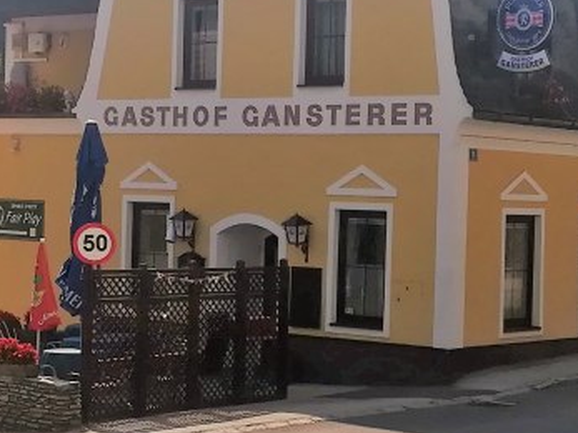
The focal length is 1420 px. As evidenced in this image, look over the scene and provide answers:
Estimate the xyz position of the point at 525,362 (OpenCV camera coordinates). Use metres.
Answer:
(3.57, 2.21, 21.41)

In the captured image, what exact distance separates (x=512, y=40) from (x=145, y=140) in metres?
6.98

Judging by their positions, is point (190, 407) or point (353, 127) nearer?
point (190, 407)

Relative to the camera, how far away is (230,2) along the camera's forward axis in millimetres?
23029

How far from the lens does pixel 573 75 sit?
22361mm

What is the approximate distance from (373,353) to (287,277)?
259 cm

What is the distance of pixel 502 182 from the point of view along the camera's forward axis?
20.9 meters

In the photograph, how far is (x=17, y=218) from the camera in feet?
87.5

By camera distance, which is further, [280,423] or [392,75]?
[392,75]

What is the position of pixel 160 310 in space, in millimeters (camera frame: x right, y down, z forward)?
(-1536, 1130, 17461)

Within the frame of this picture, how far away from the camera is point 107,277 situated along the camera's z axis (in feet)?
54.9

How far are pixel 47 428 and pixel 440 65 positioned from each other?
306 inches

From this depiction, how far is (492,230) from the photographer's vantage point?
20.8 m

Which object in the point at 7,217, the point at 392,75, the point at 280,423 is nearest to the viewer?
the point at 280,423

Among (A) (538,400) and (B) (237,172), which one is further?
(B) (237,172)

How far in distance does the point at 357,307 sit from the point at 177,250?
12.3 ft

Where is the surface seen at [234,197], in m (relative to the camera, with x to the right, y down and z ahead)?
(-0.87, -0.31, 22.90)

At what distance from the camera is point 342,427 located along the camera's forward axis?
16646mm

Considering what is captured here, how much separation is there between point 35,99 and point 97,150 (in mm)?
7792

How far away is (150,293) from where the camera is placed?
683 inches

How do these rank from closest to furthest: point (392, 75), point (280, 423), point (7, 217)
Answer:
point (280, 423)
point (392, 75)
point (7, 217)

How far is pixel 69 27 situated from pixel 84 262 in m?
12.5

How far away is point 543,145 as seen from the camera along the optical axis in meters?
21.5
